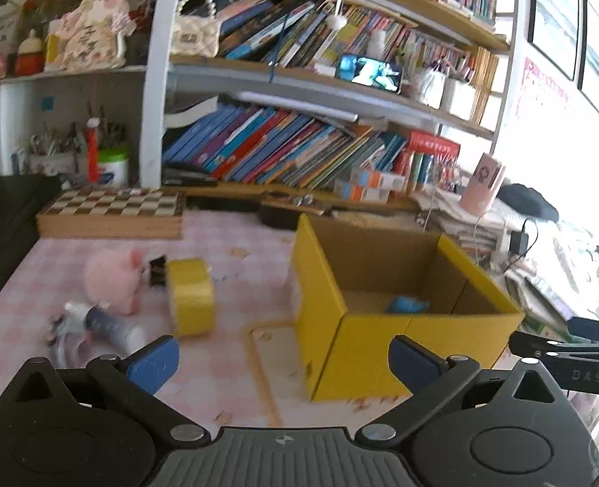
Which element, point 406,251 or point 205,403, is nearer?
point 205,403

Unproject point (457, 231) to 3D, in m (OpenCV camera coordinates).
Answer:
(0.381, -0.033, 0.724)

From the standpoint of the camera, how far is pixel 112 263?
1.082ft

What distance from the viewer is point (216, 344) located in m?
0.353

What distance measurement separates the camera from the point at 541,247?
3.924 feet

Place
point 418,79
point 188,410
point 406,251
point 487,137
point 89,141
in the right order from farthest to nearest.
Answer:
point 487,137 → point 418,79 → point 89,141 → point 406,251 → point 188,410

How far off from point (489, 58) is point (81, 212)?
114.4cm

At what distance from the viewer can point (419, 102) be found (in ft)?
2.354

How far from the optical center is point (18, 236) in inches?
15.68

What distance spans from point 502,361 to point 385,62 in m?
0.677

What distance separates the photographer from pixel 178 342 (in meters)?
0.342

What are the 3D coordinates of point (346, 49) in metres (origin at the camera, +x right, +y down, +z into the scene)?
(0.120, -0.475, 0.693)

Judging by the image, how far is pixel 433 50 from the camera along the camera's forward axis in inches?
28.49

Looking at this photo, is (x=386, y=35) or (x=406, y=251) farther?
(x=386, y=35)

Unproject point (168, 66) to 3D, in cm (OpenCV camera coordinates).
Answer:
(-26.8, -37.5, 57.3)

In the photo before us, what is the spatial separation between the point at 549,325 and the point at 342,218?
1.723 ft

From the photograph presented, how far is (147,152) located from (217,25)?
30.0 centimetres

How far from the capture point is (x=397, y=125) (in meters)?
0.920

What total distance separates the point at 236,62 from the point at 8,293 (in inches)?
23.10

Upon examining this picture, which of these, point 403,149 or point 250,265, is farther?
point 403,149

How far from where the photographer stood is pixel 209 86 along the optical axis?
0.789 meters

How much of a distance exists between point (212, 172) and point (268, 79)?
264 mm

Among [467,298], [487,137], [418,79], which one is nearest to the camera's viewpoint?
[467,298]
